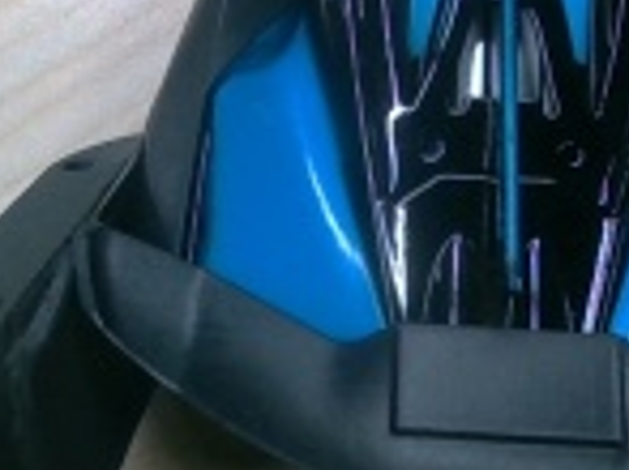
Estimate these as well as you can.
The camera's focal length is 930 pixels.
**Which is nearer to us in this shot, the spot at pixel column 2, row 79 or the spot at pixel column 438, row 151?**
spot at pixel column 438, row 151

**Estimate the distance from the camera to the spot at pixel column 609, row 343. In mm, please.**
65

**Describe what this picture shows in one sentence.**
It is a blurry close-up of a glossy blue and black object, which looks like part of a toy car, with dark plastic parts around it and a pale wood-grain surface in the top left corner.

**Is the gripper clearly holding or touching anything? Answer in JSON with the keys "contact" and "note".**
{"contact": "unclear", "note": "dark plastic parts sit close against the glossy object, but it is not clear whether any of them belong to the gripper"}

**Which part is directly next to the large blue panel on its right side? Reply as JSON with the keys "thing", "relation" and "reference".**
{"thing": "shiny black section", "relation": "next to", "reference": "large blue panel"}

